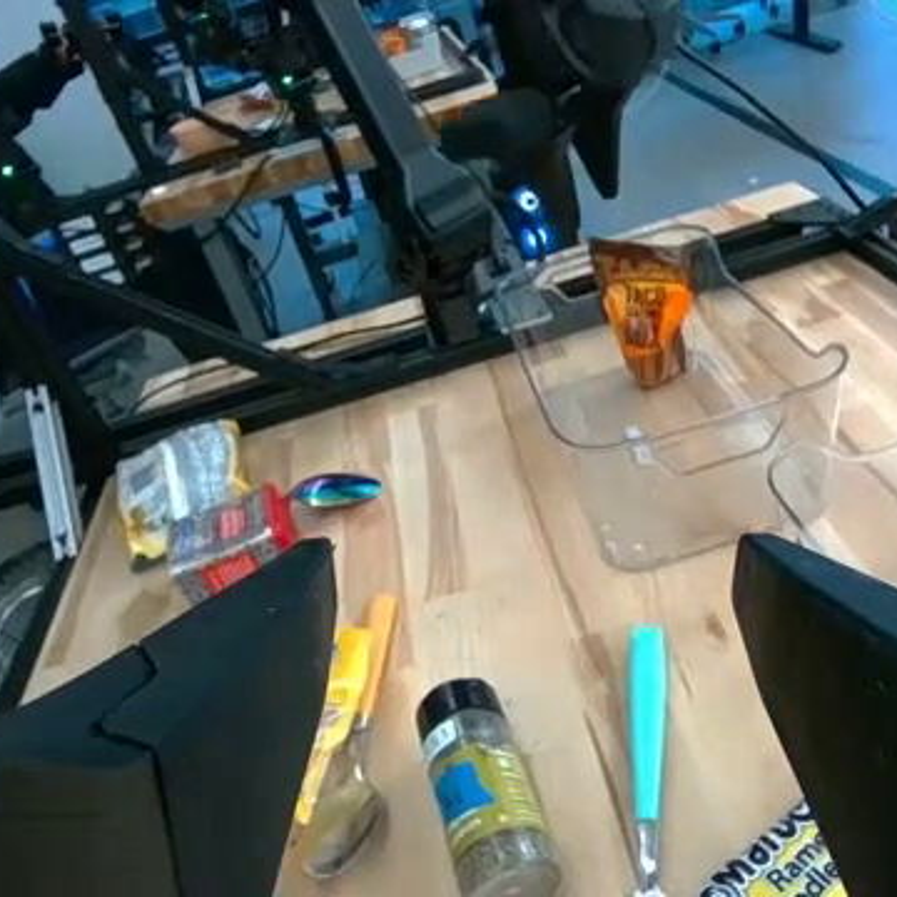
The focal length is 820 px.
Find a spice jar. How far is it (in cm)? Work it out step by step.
Pixel: (499, 845)
Edge pixels: (440, 806), (529, 780)
Span in the image = √((529 - 440)² + (806 - 780)²) = 93 px
Real span ≈ 4.1 cm
Distance = focal length · real span / span in the image = 820 · 4.1 / 93 = 36.2 cm
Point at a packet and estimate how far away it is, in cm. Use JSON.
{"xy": [644, 272], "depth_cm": 59.5}
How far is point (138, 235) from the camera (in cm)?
173.6
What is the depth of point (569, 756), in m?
0.411
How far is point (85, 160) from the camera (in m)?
1.928
